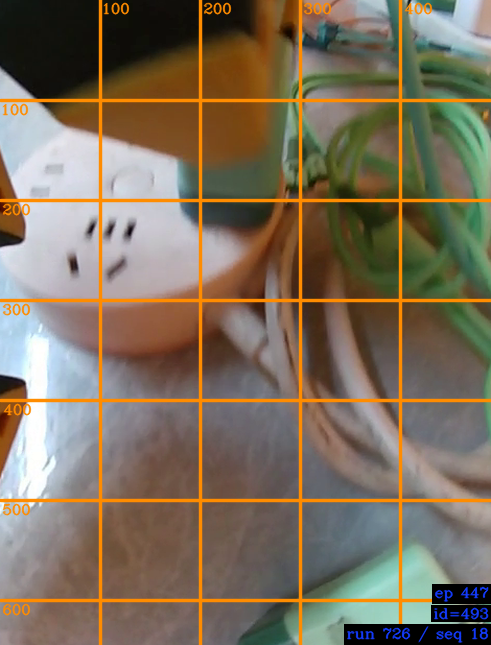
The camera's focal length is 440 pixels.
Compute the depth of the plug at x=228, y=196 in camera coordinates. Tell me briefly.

I'd say 0.108 meters.

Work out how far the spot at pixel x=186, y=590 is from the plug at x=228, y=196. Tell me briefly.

0.103 meters or so.

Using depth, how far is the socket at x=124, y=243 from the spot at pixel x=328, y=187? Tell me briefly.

About 0.073 meters.

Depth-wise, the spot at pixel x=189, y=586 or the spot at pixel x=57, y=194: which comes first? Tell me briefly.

That would be the spot at pixel x=189, y=586.

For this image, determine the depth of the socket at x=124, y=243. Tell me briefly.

The socket at x=124, y=243 sits about 0.120 meters away.

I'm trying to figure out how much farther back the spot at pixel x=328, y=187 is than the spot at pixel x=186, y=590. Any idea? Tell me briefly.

The spot at pixel x=328, y=187 is 0.047 meters farther back.

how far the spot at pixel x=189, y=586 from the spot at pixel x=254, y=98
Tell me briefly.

Estimated: 0.114 meters.

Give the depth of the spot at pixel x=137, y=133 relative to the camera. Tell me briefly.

I'd say 0.078 meters.

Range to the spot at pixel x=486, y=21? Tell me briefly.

Estimated at 0.222 meters.

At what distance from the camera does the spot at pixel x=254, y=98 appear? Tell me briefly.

0.070 meters.

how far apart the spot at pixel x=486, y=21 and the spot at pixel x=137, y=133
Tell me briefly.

~0.307 meters

